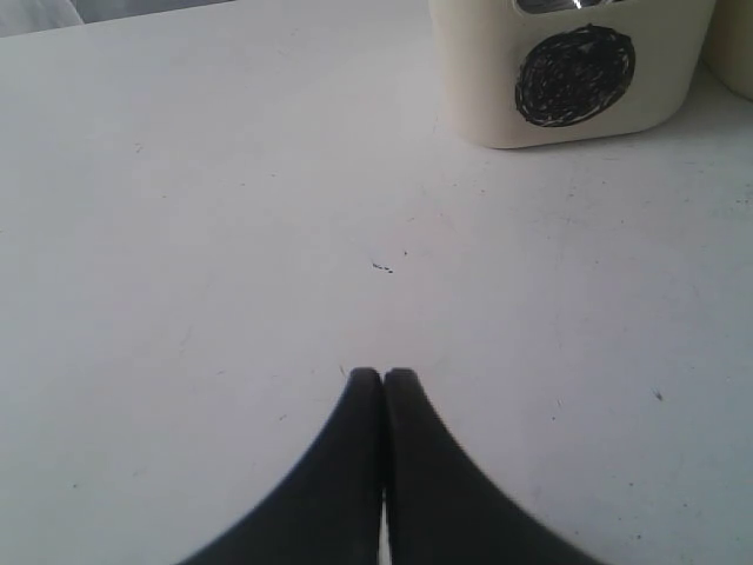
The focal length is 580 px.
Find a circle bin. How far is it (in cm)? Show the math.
Position in the image: (542, 77)
Opposite edges: (442, 74), (692, 74)
Span in pixels = 692 − 442 = 250 px
True span ≈ 14.5 cm
Distance from the camera = focal length × true span ÷ span in pixels = 580 × 14.5 ÷ 250 = 33.6 cm
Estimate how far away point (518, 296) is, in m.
0.291
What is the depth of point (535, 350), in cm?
26.7
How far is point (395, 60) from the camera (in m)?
0.493
